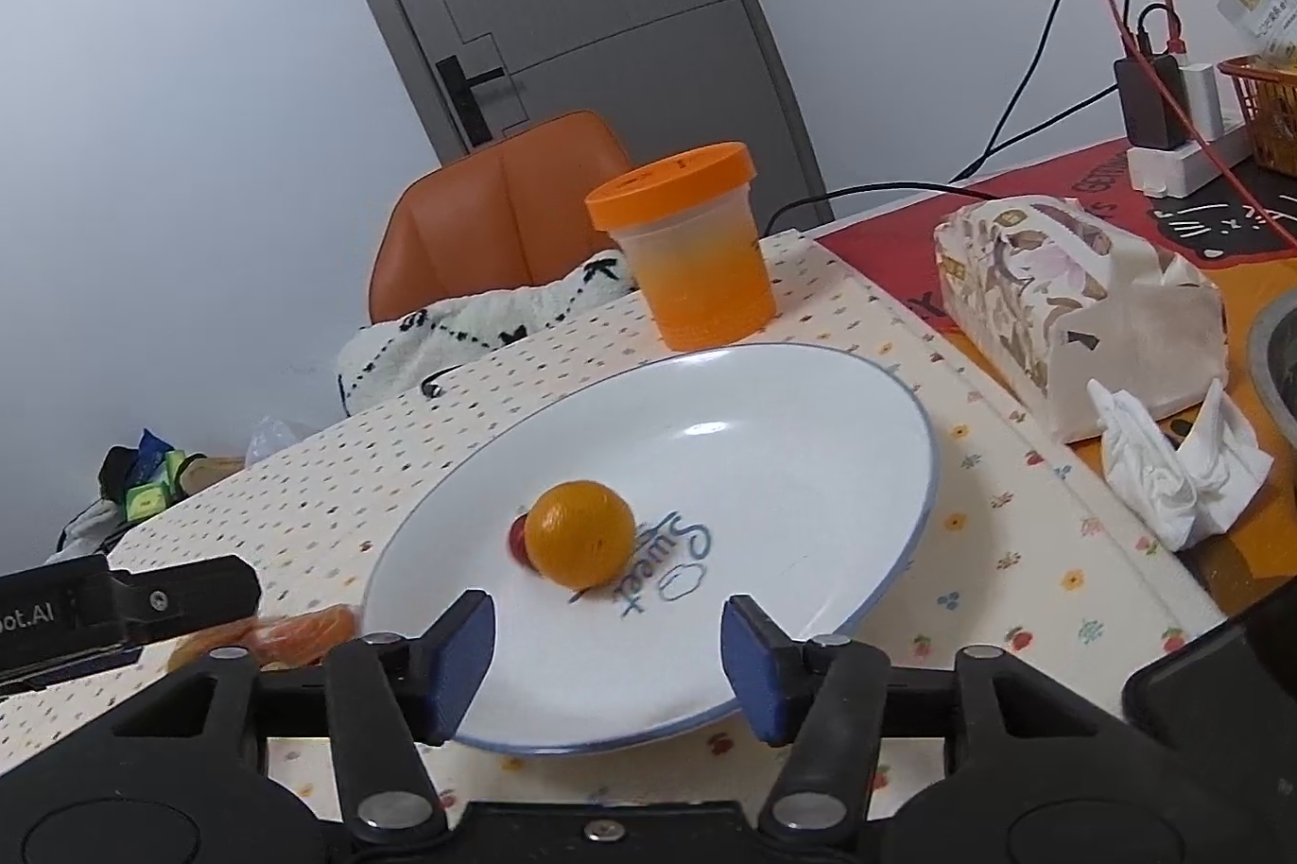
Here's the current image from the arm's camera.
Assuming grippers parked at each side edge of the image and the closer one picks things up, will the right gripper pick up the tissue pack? Yes
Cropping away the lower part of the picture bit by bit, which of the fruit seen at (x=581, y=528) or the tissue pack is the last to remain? The tissue pack
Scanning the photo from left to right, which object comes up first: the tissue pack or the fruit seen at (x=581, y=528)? The fruit
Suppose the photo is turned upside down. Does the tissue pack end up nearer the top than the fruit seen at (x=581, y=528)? No
